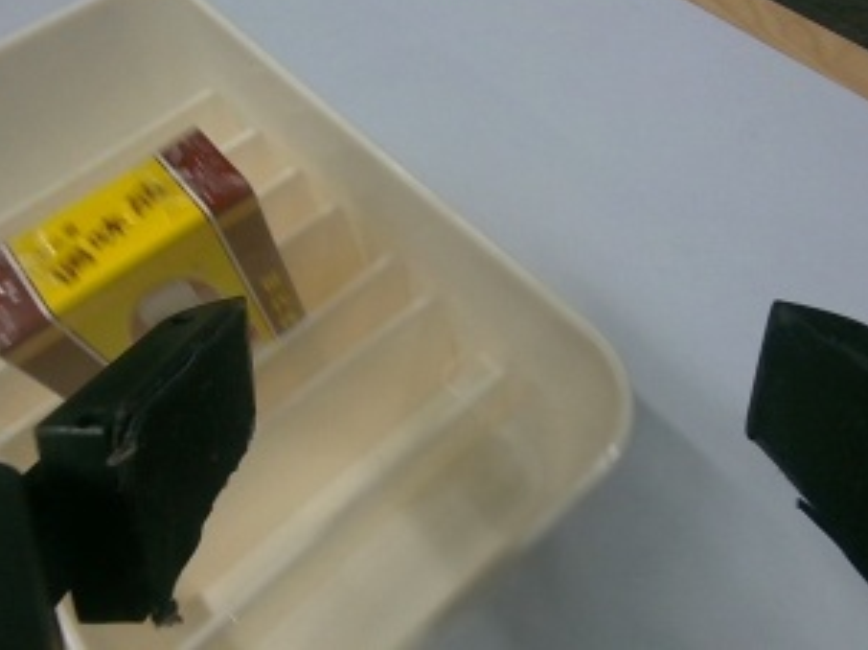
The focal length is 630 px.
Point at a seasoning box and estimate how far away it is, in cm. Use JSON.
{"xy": [159, 248], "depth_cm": 12.7}
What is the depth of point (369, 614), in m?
0.206
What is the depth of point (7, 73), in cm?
21.1
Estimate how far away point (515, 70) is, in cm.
33.1
